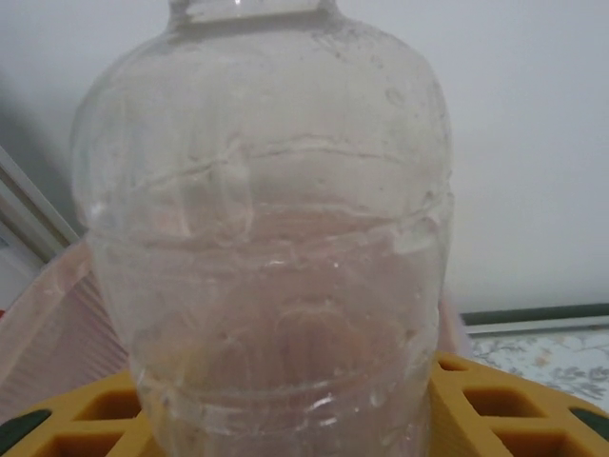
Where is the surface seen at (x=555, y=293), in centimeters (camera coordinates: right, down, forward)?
(33.0, 8.4, 48.0)

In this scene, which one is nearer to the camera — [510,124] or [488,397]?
[488,397]

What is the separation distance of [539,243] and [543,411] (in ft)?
1.374

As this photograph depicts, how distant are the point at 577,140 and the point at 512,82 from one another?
0.299 feet

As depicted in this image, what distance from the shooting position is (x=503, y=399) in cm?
6.6

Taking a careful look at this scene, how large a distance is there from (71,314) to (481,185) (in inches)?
13.97

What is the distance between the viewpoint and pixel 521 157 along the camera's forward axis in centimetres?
33.1

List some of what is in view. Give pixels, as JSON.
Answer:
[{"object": "clear bottle", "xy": [266, 238]}]

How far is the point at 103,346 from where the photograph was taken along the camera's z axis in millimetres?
276

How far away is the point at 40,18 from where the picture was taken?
0.257 m

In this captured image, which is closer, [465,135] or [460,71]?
[460,71]

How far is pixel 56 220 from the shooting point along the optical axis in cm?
34.0

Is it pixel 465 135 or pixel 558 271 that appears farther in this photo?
pixel 558 271

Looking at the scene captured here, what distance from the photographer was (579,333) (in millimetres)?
455

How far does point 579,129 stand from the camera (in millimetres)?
310

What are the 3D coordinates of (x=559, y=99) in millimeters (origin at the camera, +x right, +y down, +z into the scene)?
(204, -101, 291)

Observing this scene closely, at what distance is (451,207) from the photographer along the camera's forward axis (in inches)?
14.74

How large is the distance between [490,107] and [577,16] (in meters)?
0.074
